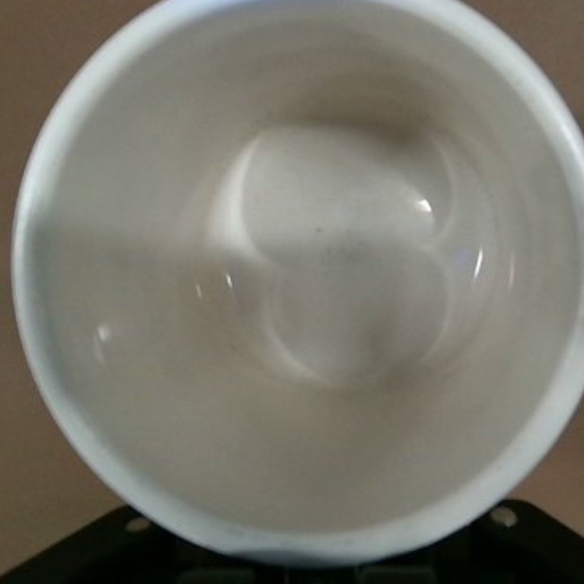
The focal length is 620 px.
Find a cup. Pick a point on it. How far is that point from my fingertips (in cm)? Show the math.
Where the fingertips would meet: pixel (338, 459), depth ≈ 16.4 cm
Cup: pixel (309, 255), depth ≈ 17.9 cm
Forward = object depth - fingertip depth = 17.9 - 16.4 = 1.5 cm
Right of the fingertips ≈ -0.9 cm
Down from the fingertips ≈ -5.4 cm
Straight-line distance = √(forward² + right² + down²) = √(1.5² + (-0.9)² + (-5.4)²) = 5.7 cm
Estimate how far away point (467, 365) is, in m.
0.155
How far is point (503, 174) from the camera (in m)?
0.142
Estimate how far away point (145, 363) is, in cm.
12.2
